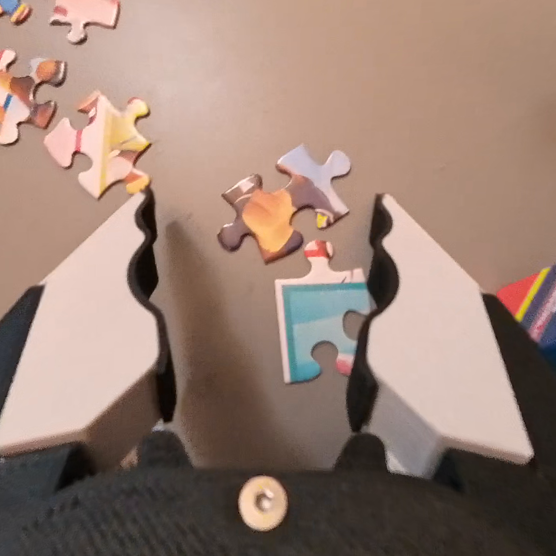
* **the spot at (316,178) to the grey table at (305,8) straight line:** 8cm
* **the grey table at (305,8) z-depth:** 16cm
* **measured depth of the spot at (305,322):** 15cm
